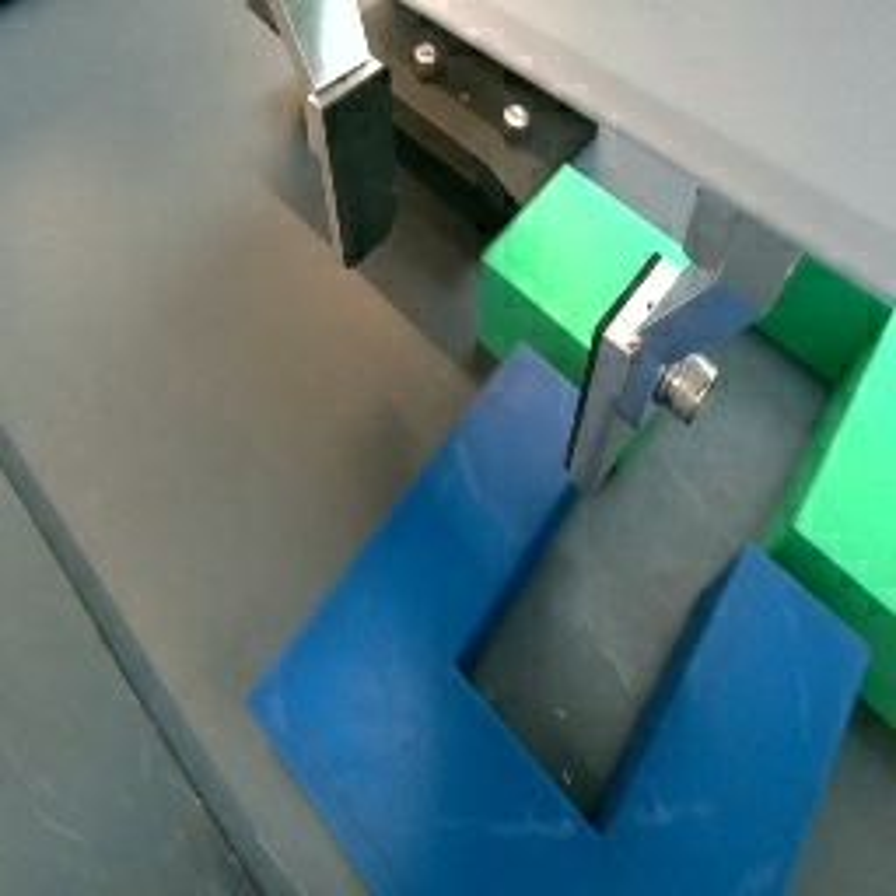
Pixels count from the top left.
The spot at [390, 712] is 30 mm above the work surface.
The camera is 152 mm above the work surface.
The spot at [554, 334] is 25 mm above the work surface.
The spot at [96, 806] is 19 mm above the work surface.
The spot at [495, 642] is 0 mm above the work surface.
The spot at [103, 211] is 0 mm above the work surface.
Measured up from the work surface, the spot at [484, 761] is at 30 mm.
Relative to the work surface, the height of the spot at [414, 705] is 30 mm.
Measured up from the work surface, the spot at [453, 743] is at 30 mm.
